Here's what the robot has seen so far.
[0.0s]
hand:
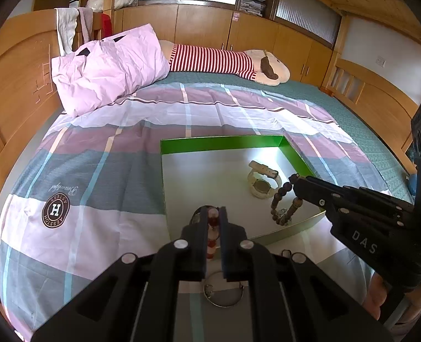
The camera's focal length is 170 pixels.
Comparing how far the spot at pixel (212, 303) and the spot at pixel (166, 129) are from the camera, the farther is the spot at pixel (166, 129).
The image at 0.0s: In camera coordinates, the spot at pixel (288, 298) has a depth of 5.4 centimeters.
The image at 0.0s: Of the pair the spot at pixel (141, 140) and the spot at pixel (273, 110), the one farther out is the spot at pixel (273, 110).
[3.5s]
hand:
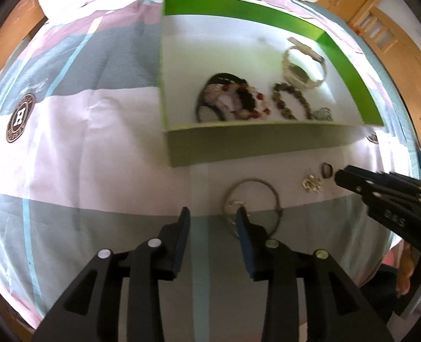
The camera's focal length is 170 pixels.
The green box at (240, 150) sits 13.1 centimeters from the camera.
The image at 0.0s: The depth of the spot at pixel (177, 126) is 44.8 centimeters.
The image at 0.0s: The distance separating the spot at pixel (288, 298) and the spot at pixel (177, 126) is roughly 44.9 centimeters.
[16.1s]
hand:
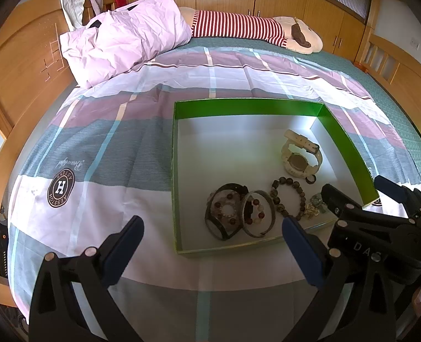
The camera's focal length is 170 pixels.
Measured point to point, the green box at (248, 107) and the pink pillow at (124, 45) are 49.1 centimeters apart.
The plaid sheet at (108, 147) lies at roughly 27.3 centimeters from the camera.
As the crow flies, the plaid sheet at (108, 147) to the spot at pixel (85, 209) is 12.2 centimeters.
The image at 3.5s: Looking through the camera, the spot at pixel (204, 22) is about 16.9 centimeters away.
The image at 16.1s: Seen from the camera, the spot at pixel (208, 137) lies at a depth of 28.4 centimeters.
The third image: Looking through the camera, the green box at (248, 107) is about 25.1 centimeters away.
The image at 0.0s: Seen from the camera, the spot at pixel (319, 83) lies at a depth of 126.2 centimeters.
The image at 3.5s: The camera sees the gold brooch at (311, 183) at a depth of 16.2 centimeters.
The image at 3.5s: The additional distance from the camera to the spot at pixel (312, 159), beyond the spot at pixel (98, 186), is 4.6 centimeters.
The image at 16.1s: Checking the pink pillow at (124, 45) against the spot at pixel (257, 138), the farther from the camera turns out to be the pink pillow at (124, 45).
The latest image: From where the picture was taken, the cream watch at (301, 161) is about 24.2 centimeters away.
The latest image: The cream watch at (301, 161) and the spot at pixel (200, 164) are 15.9 centimeters apart.
